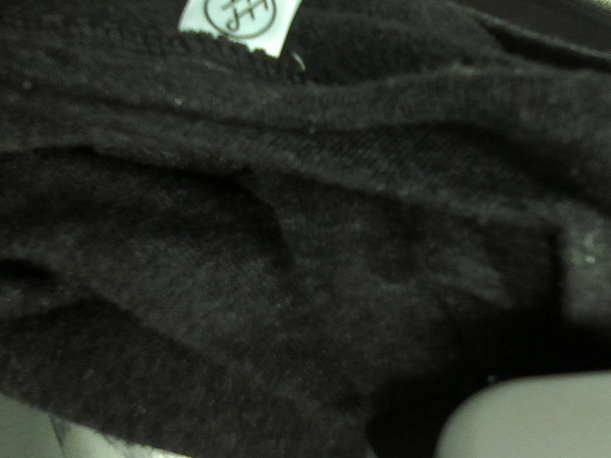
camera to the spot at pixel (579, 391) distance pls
7.5 cm
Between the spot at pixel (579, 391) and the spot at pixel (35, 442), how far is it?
29.1 cm
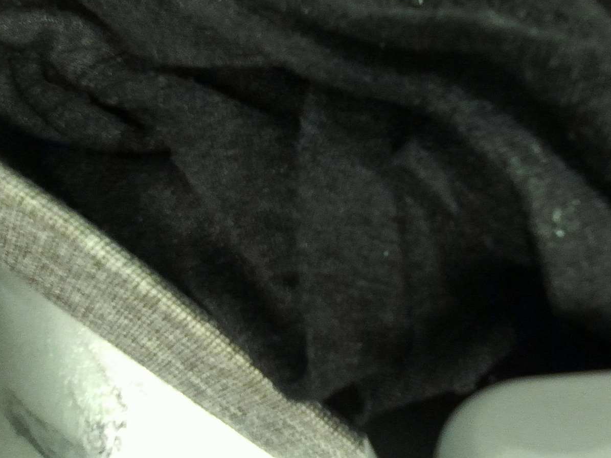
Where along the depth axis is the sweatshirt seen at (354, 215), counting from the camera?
11.3 cm
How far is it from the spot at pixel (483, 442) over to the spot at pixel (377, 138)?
6.6 cm
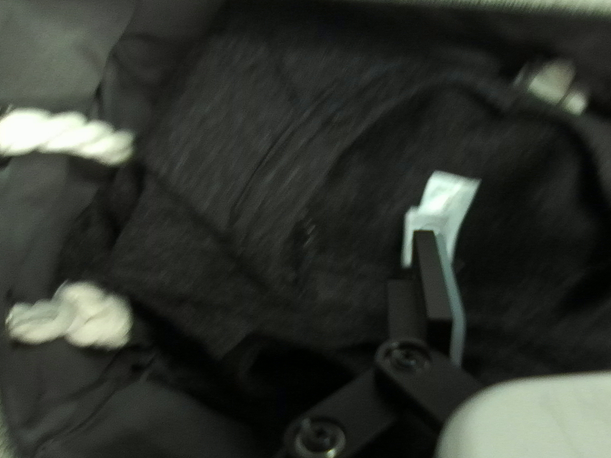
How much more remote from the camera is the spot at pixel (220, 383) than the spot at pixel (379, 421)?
18.2 cm
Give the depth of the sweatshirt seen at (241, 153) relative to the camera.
23.3 cm
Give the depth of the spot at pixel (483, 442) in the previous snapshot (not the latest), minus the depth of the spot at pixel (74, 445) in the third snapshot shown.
-16.5 cm
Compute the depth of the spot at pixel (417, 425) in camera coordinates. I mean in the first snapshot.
9.9 cm
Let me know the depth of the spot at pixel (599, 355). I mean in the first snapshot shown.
10.0 cm
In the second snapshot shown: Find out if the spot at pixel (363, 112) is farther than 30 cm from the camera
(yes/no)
no
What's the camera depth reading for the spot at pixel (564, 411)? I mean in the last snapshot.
7.2 cm
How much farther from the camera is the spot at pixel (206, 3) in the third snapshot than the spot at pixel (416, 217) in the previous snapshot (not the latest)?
12.7 cm
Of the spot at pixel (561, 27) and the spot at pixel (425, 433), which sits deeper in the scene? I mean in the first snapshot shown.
the spot at pixel (561, 27)
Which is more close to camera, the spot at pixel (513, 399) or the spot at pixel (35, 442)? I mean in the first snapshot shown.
the spot at pixel (513, 399)
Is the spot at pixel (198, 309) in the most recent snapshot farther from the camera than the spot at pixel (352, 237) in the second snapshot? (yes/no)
yes
